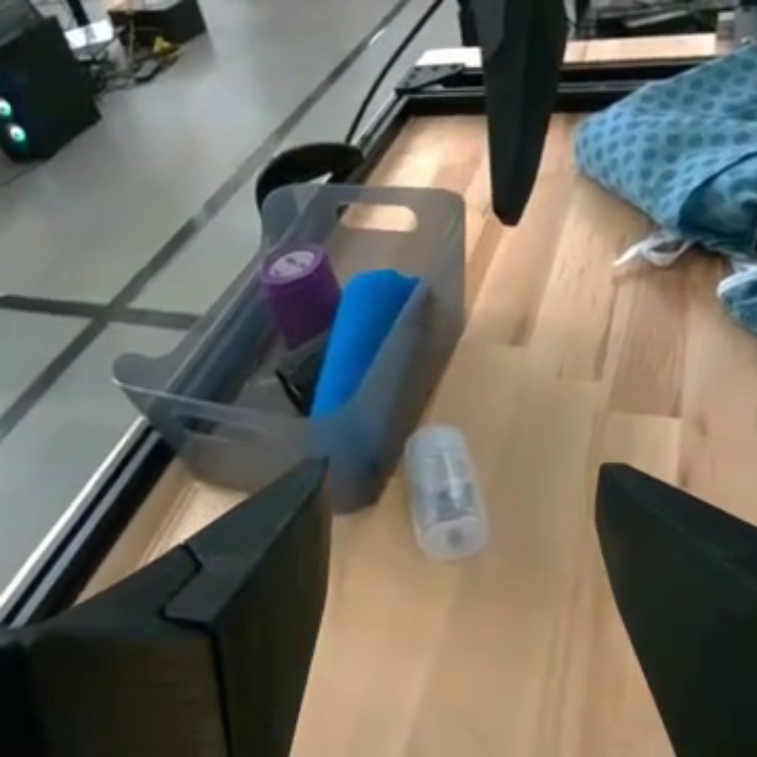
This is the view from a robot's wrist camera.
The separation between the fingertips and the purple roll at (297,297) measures 330 millimeters.
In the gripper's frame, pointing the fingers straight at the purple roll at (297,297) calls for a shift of 76 millimeters to the left and 37 millimeters down.
